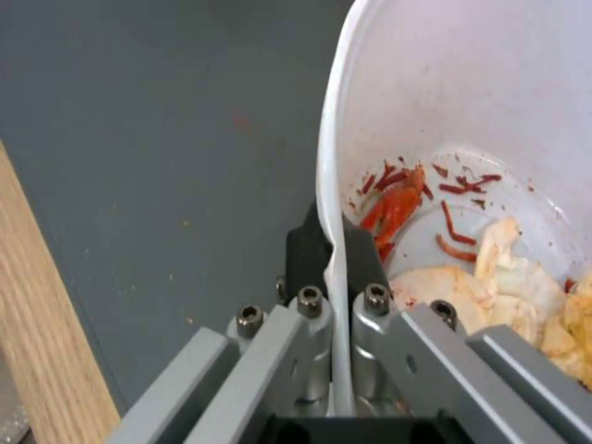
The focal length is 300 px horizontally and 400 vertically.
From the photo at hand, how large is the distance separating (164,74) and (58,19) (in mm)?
103

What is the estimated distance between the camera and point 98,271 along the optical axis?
0.643 ft

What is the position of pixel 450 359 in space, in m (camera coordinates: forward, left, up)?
(0.069, -0.036, -0.024)

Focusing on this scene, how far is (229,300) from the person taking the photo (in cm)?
19.8

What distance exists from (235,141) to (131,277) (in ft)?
0.336

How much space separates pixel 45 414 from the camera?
0.164m

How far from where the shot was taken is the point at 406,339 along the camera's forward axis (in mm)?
80

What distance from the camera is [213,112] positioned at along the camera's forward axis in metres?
0.237

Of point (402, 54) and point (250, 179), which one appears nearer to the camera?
point (402, 54)

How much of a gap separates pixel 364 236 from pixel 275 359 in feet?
0.207

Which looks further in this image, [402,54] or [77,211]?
[77,211]

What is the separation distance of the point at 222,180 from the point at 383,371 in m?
0.161

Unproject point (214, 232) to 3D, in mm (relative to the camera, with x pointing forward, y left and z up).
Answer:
(210, 57, -7)

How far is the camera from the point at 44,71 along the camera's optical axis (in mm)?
240

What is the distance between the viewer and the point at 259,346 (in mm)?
76

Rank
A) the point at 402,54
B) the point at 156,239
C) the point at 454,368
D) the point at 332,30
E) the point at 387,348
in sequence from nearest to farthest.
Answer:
the point at 454,368
the point at 387,348
the point at 402,54
the point at 156,239
the point at 332,30

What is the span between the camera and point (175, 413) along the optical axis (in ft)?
0.212

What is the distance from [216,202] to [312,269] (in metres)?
0.125

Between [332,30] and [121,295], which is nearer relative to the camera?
[121,295]

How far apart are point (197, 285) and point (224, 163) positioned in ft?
0.231

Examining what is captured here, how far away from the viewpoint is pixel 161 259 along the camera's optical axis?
0.203m

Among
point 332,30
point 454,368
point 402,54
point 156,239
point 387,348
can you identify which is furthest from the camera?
point 332,30

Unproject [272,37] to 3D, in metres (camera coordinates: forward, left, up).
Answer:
(0.262, 0.021, 0.119)
